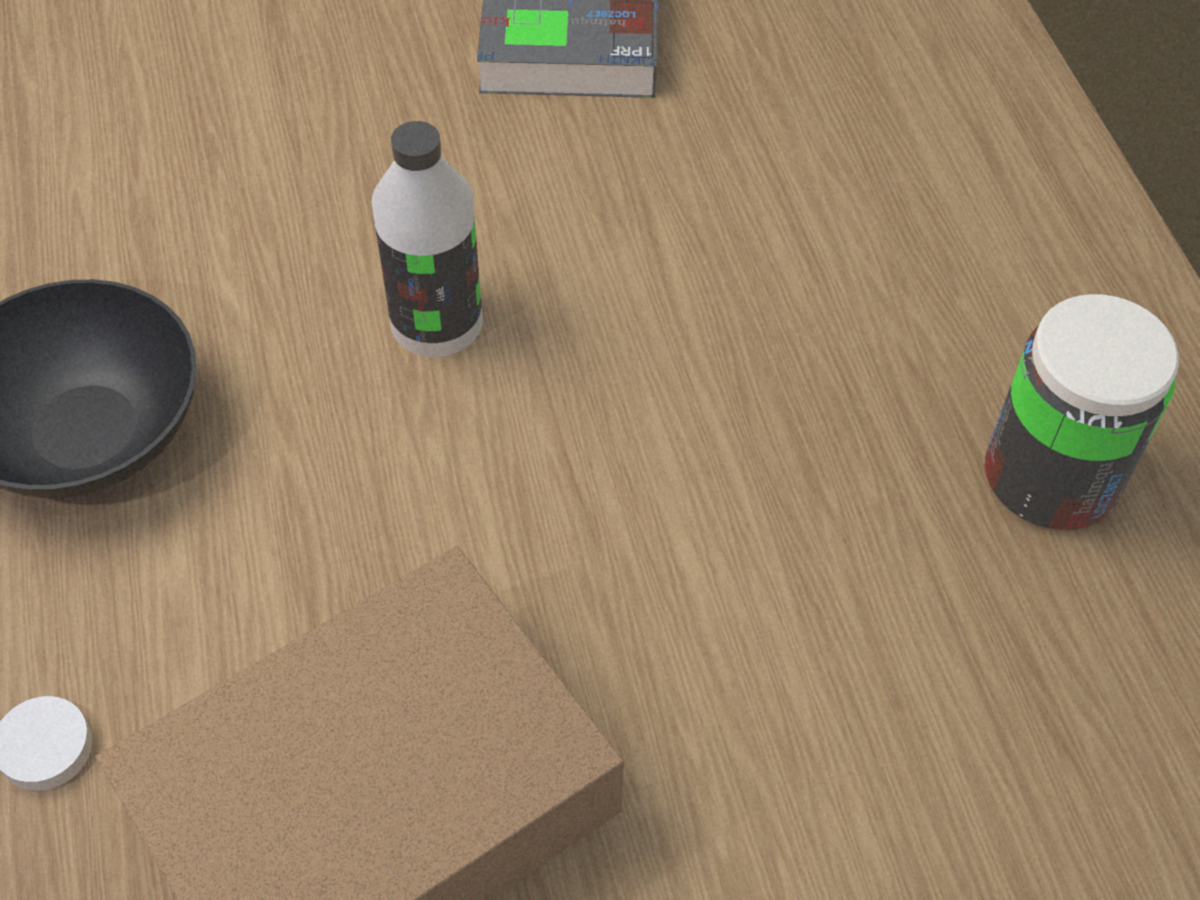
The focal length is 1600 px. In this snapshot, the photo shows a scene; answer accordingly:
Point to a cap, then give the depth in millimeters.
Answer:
[43,743], 921 millimeters

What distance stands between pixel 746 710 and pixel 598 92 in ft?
1.749

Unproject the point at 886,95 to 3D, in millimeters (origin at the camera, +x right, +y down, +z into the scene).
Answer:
(225, -278, 1253)

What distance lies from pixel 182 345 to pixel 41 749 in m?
0.278

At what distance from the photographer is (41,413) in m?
1.065

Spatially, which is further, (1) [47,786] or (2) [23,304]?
(2) [23,304]

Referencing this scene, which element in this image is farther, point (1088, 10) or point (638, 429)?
point (1088, 10)

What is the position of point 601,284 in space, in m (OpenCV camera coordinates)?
(0.001, -0.118, 1.140)

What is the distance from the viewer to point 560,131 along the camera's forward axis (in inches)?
48.30

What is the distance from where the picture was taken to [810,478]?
1047 mm

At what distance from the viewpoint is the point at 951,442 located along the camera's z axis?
106.5 cm

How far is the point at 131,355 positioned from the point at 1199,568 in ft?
2.339

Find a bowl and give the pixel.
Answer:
[88, 385]

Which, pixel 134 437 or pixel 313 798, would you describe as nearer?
pixel 313 798

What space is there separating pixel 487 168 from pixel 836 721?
0.505 meters

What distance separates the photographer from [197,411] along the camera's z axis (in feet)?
3.519

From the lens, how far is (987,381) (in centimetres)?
109.4

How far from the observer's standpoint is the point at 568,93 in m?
1.249

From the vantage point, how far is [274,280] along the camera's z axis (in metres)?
1.139
